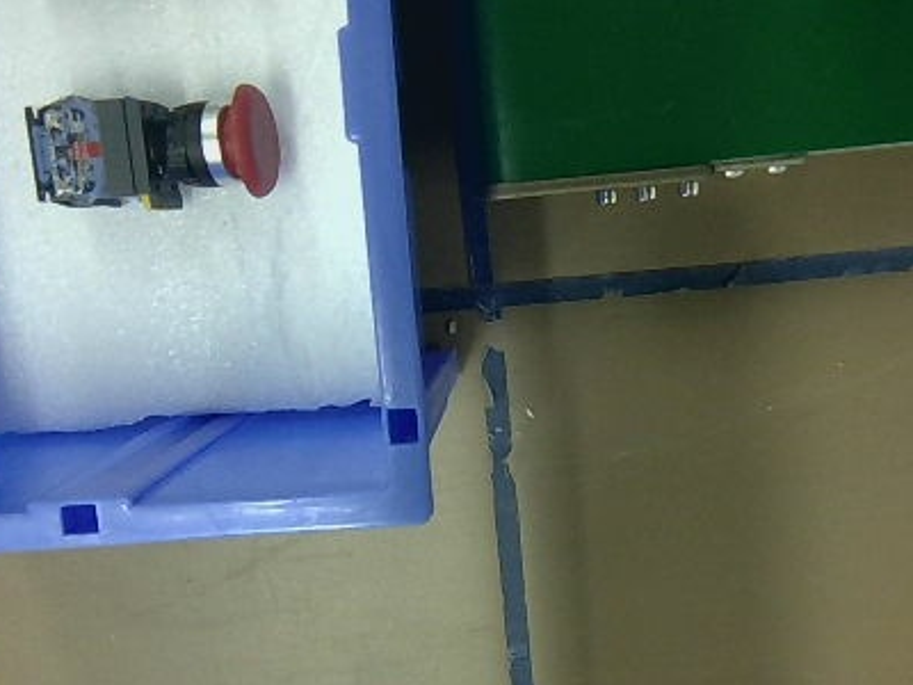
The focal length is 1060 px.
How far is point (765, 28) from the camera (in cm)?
34.6
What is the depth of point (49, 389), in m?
0.402
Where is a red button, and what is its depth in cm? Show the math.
Location: (245, 138)
Opposite edges: (248, 85), (248, 190)
Size in the image = 190 - 85 = 105 px
Actual size: about 3.6 cm
Distance from the camera = focal length * actual size / size in the image = 1060 * 3.6 / 105 = 36.3 cm
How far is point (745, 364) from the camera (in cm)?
44.4
